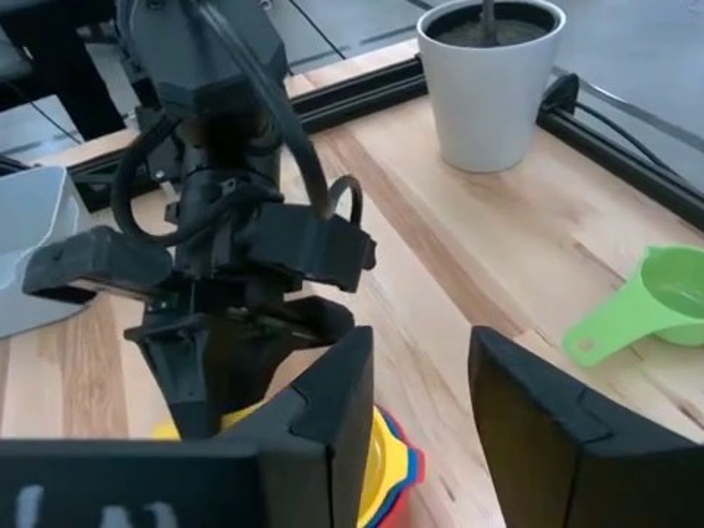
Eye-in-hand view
* **the surface at column 484, row 402 / the surface at column 480, row 122 distance:** 40.3 cm.
* **Distance (the surface at column 46, row 254, the surface at column 66, row 223):** 25.9 cm.
* **the surface at column 336, row 273 z distance from camera:** 23.8 cm.
* **estimated depth of the surface at column 531, row 297:** 37.9 cm.
* **the surface at column 46, row 254 or the surface at column 480, row 122 farther away:** The surface at column 480, row 122.
* **more distant of the surface at column 517, row 409 / the surface at column 66, row 223:** The surface at column 66, row 223.
